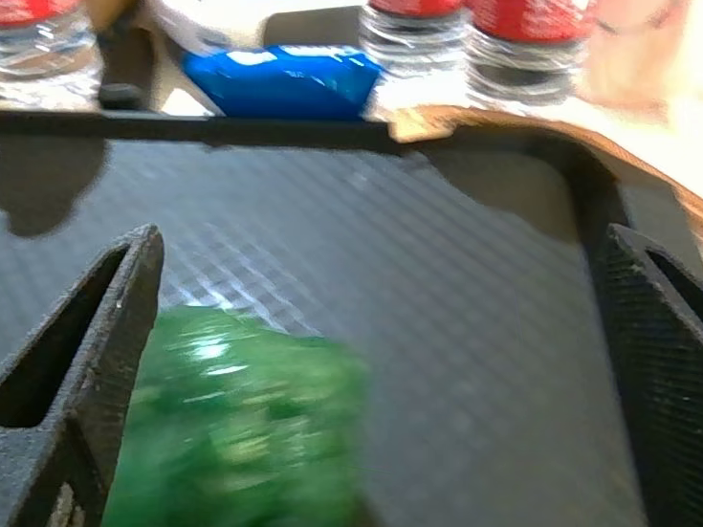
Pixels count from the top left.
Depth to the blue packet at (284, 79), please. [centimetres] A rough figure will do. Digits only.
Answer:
35
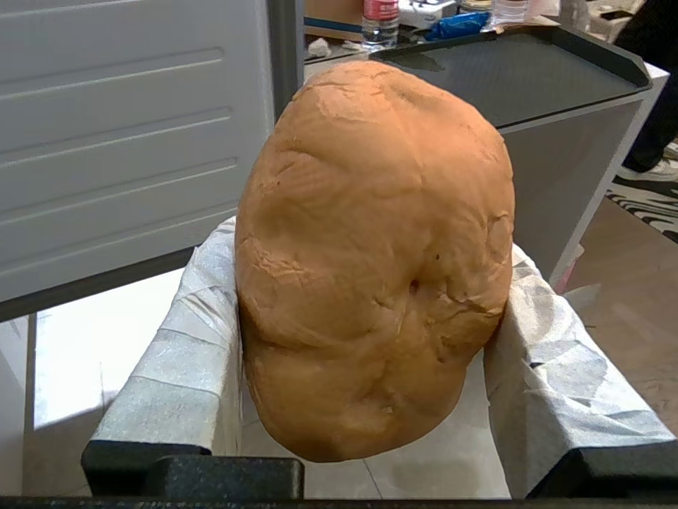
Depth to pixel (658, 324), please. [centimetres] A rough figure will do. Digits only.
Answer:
152
